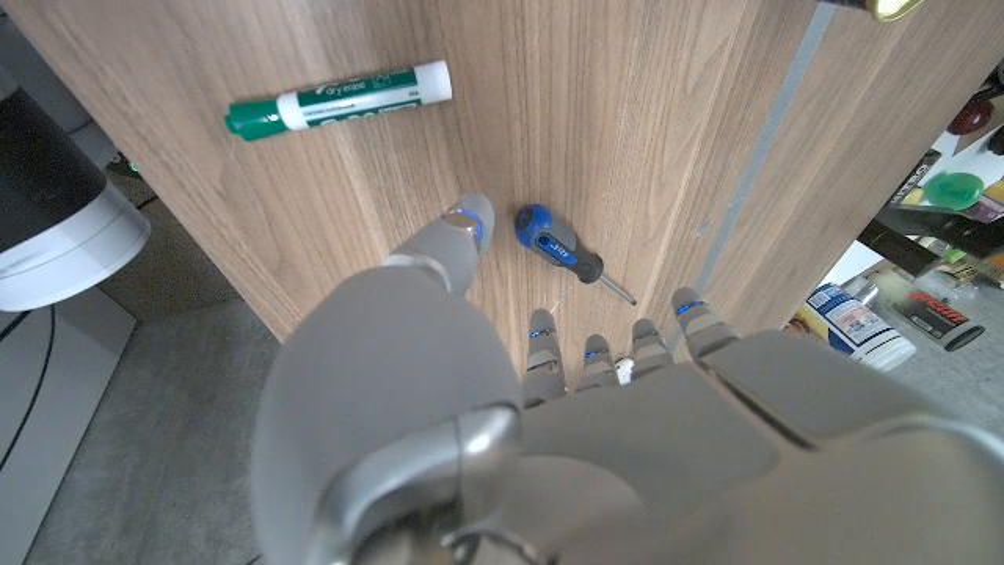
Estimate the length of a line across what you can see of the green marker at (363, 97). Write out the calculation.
True size ≈ 12.1 cm
Edge pixels: (226, 125), (449, 80)
Size in pixels = sqrt((449 - 226)^2 + (125 - 80)^2) = 227 px
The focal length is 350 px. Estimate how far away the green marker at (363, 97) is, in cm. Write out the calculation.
Distance = focal length * true size / size in pixels = 350 * 12.1 / 227 = 18.7 cm
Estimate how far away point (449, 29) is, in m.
0.20
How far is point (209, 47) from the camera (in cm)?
17.2
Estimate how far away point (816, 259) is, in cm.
51.0
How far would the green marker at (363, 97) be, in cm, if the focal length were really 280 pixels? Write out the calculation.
Distance = focal length * true size / size in pixels = 280 * 12.1 / 227 = 14.9 cm
